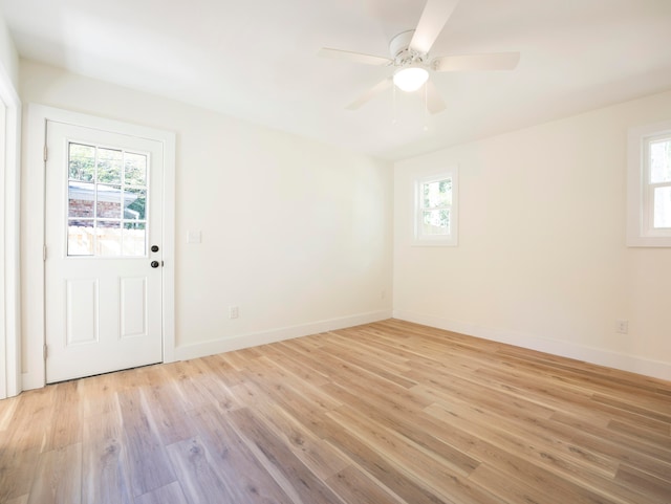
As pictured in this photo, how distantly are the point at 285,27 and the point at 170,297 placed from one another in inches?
96.8

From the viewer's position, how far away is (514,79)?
8.05 ft

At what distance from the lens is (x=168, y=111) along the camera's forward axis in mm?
2910

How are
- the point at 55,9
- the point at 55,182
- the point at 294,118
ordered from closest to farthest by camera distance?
1. the point at 55,9
2. the point at 55,182
3. the point at 294,118

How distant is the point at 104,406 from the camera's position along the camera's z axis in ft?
6.91

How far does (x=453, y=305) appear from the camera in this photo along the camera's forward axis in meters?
4.16

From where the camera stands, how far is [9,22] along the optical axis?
192 centimetres

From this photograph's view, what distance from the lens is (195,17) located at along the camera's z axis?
187 cm

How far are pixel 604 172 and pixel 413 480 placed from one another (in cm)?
330

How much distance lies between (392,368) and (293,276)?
1642mm

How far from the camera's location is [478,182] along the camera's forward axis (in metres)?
3.89

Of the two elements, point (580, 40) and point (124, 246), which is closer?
point (580, 40)

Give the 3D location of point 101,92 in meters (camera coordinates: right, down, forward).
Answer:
(-2.01, -1.36, 2.59)

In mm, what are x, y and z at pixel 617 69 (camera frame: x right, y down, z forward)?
(2162, -1401, 2322)

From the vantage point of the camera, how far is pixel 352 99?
2.82m

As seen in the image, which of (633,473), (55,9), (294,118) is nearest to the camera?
(633,473)

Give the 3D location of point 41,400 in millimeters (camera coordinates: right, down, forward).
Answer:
(-2099, 1062, 2158)

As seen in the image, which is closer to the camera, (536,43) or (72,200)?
(536,43)

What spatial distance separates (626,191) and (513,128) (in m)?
1.27

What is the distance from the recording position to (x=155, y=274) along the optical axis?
112 inches

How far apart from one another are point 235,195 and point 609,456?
11.5ft

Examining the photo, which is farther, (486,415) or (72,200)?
(72,200)

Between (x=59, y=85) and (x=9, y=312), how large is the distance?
1799 millimetres
